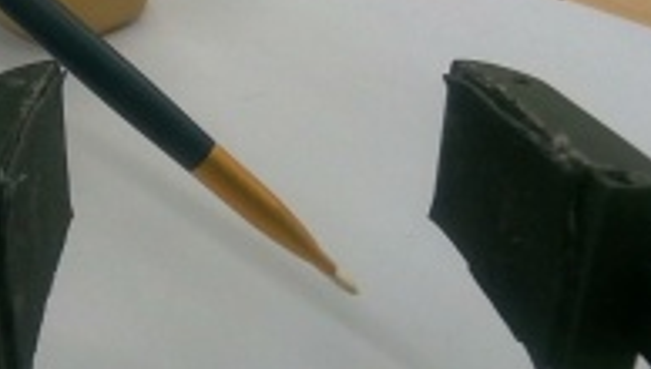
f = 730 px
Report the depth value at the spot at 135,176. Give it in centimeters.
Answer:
24.2 cm
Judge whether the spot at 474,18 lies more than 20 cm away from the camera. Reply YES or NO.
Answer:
YES
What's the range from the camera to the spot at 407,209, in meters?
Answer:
0.252 m
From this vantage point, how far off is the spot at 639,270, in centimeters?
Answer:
8.2 cm
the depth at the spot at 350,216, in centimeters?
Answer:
24.4 cm
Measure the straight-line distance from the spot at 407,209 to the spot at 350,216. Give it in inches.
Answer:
0.8 in
